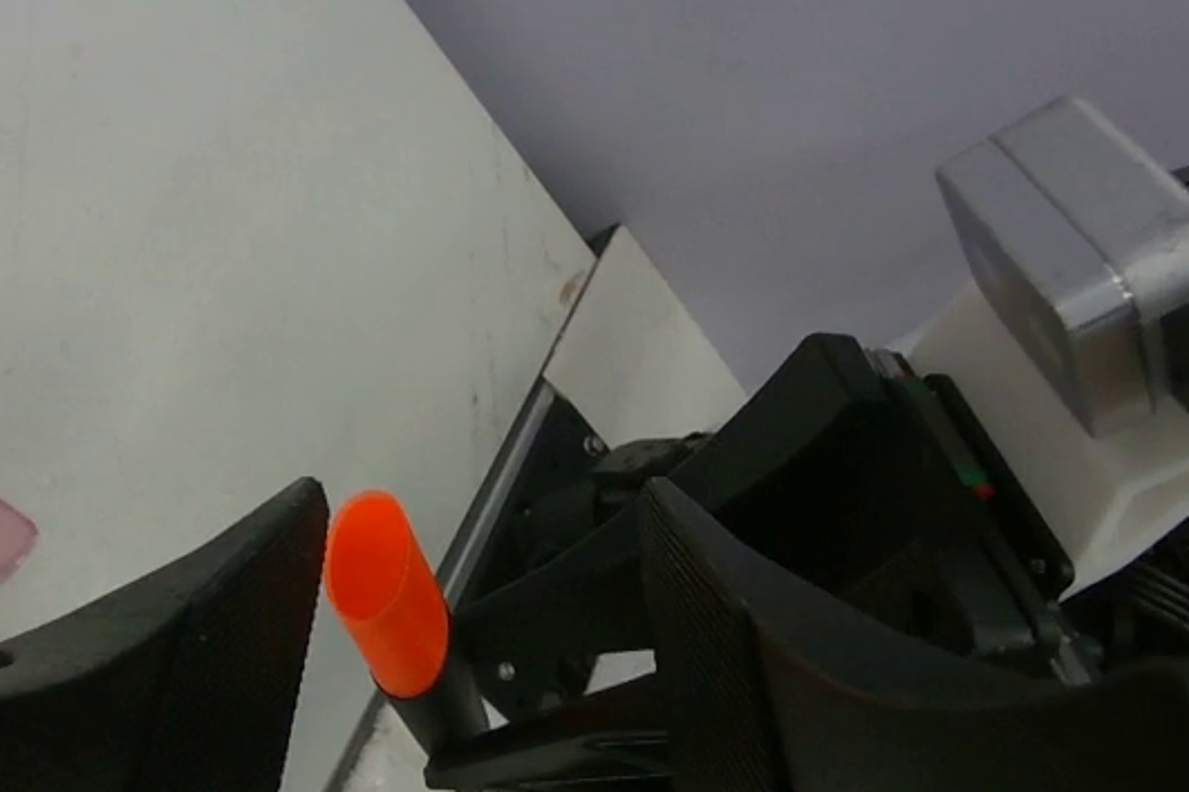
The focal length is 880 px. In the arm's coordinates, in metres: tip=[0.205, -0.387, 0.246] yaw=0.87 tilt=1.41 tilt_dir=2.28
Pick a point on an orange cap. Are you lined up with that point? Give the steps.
Orange cap: at (384, 594)
Going straight down, the gripper lands at: (408, 559)
Gap right in the image: about -0.003 m
Gap up in the image: about -0.006 m
Image right, in the arm's axes = (cos(yaw), sin(yaw)) = (cos(0.87), sin(0.87)) = (0.645, 0.764)
Image up, in the arm's axes = (-sin(yaw), cos(yaw)) = (-0.764, 0.645)
Move = gap right * image right + gap up * image up = -0.003 * (0.645, 0.764) + (-0.006) * (-0.764, 0.645) = (0.003, -0.006) m
Target = tip + move = (0.205, -0.387) + (0.003, -0.006) = (0.208, -0.393) m
Distance to move = sqrt(0.003^2 + (-0.006)^2) = 0.007 m
Lined up (within 0.02 m)? 0.007 < 0.02, so yes
